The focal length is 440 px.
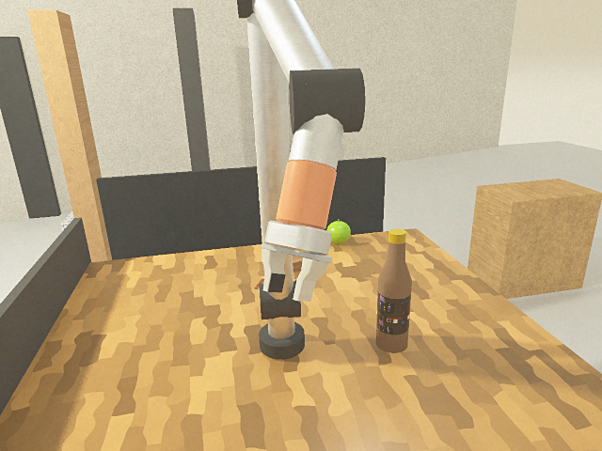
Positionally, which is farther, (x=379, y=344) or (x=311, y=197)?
(x=379, y=344)

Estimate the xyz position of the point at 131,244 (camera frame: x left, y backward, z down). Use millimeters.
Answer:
(600, -1543, 68)

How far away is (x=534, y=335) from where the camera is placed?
848 mm

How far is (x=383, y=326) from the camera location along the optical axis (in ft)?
2.63

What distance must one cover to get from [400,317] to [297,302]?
0.612 feet

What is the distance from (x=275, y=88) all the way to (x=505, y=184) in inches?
82.24

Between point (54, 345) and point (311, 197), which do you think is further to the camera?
point (54, 345)

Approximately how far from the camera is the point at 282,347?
0.79 meters

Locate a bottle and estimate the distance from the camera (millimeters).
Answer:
(394, 297), 770 millimeters

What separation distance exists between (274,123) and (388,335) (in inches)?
17.29

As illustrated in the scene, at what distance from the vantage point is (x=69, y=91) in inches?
69.67

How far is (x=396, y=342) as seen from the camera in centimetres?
80.3

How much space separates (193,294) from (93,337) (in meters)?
0.23

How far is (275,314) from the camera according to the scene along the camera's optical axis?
30.64 inches

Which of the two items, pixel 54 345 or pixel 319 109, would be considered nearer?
pixel 319 109

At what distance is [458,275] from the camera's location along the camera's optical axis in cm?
109.0

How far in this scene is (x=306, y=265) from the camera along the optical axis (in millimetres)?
430

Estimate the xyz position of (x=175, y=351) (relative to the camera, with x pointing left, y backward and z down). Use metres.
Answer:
(0.240, -0.834, 0.242)
